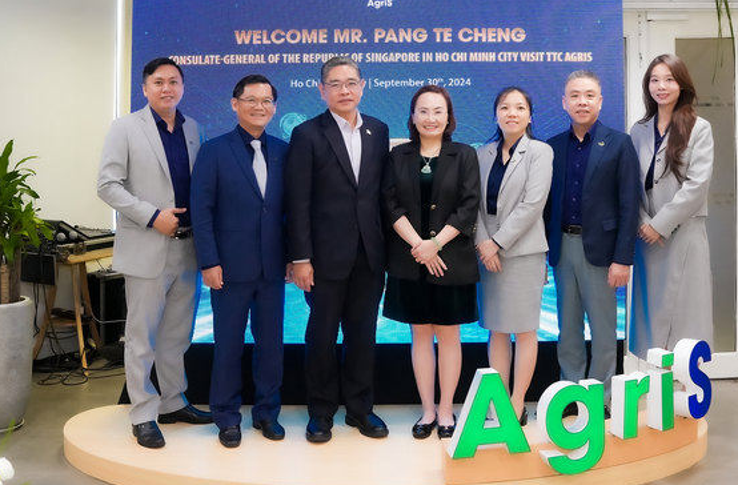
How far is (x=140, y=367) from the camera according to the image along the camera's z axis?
342 cm

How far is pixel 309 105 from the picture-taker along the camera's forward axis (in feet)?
13.3

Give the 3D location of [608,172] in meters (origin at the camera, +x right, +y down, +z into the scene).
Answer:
(1.13, -0.33, 3.45)

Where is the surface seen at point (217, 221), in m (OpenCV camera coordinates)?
(-0.68, -0.09, 3.34)

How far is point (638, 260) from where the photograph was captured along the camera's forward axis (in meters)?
3.72

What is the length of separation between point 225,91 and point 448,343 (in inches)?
72.2

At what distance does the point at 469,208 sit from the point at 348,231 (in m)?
0.55

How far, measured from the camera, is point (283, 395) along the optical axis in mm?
4120

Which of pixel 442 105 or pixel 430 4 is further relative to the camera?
pixel 430 4

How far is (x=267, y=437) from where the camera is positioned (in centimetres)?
344

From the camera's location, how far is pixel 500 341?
3552mm

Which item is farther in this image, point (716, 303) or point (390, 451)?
point (716, 303)

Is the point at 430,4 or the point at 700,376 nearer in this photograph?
the point at 700,376

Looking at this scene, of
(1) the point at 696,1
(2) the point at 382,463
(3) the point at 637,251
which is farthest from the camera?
(1) the point at 696,1

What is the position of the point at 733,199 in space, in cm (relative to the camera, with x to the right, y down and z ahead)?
(236, -28, 472)

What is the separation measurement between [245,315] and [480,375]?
1.16m

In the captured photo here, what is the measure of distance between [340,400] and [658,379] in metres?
1.67

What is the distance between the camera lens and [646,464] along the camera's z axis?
3163mm

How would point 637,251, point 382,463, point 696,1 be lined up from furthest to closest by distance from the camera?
point 696,1
point 637,251
point 382,463

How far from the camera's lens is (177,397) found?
3.70m

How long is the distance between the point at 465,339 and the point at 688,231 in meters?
1.30

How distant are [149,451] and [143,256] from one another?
2.83 feet

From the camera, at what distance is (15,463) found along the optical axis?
3.44 m
